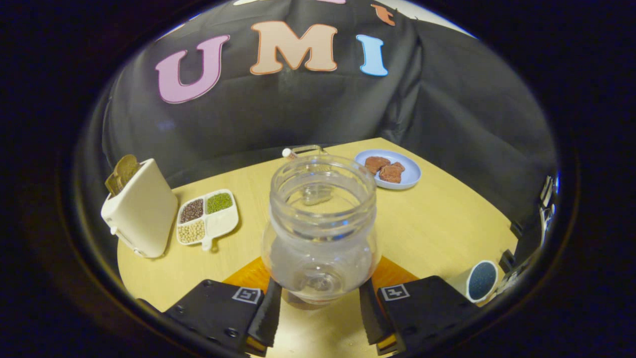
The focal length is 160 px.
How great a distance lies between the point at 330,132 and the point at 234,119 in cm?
39.6

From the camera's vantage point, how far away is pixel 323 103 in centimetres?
59.1

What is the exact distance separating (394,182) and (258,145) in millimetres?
482

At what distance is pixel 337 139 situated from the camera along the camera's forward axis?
720 mm

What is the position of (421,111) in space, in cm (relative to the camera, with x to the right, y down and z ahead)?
(68.0, -52.5, 85.3)

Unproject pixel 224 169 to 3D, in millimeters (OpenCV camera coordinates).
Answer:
(-356, -43, 557)

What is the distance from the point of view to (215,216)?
290 millimetres

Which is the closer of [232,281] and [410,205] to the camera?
[232,281]

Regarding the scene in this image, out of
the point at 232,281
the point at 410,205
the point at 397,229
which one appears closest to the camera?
the point at 232,281

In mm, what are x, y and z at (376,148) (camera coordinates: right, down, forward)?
(242, -149, 649)

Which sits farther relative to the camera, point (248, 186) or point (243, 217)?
point (248, 186)

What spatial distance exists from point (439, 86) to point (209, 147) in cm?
132.4

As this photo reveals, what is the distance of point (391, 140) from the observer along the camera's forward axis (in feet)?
2.94

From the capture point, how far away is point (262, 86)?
452 millimetres

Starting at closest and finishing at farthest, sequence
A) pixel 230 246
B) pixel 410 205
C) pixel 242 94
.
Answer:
pixel 230 246 < pixel 410 205 < pixel 242 94

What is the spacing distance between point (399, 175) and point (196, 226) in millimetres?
539

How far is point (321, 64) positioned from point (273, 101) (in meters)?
0.26

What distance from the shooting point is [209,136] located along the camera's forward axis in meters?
0.46

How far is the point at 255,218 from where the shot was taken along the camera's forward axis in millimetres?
311

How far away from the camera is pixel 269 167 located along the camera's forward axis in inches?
18.93

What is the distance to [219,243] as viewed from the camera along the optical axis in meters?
0.25

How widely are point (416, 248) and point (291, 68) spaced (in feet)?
2.31

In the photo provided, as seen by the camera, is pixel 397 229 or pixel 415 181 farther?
pixel 415 181
